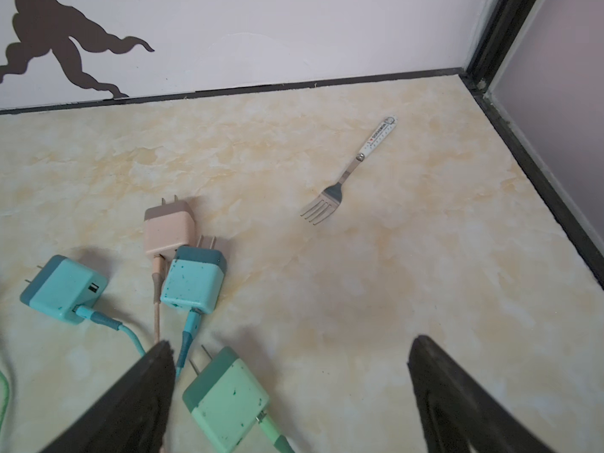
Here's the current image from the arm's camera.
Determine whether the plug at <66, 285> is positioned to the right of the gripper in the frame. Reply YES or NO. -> NO.
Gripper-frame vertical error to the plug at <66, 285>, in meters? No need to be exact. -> down by 0.08
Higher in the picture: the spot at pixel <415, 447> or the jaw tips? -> The jaw tips.
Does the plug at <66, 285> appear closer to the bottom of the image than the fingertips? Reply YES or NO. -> NO.
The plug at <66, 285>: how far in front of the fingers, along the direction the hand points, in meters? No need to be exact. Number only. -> 0.12
